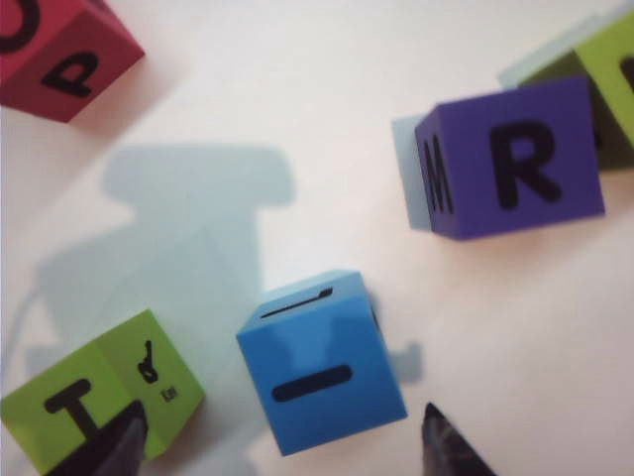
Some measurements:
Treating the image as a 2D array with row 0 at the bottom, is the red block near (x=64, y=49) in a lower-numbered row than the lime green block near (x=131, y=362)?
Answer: no
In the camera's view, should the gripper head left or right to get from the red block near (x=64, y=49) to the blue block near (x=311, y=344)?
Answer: right
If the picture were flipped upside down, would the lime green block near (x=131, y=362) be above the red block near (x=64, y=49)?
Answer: yes
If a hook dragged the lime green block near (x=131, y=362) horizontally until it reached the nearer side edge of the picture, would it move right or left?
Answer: left
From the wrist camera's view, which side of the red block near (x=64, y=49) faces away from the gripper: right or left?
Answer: left
